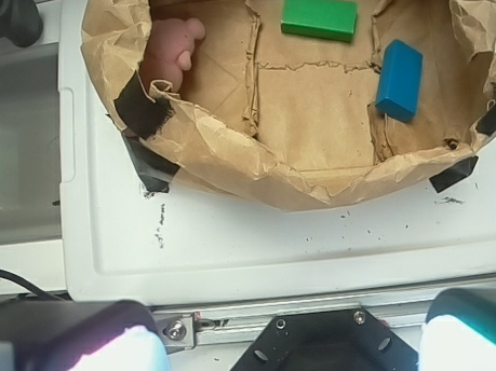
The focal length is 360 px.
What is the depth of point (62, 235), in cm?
30.7
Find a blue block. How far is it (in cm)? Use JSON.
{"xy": [401, 70], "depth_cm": 27.7}
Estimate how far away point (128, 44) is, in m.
0.19
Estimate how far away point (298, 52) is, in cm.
30.6
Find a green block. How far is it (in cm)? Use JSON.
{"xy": [314, 16], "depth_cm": 29.3}
